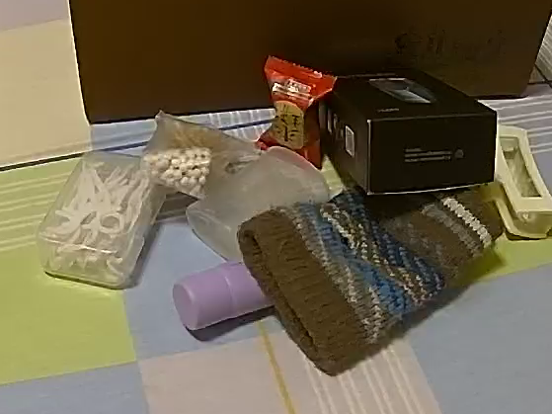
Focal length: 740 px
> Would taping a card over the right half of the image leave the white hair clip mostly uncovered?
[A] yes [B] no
B
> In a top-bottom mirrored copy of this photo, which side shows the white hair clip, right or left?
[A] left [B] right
B
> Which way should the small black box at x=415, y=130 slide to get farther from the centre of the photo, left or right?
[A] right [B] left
A
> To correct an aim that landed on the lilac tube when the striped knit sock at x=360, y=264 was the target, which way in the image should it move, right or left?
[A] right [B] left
A
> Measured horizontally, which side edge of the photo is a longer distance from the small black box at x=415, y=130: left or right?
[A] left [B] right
A
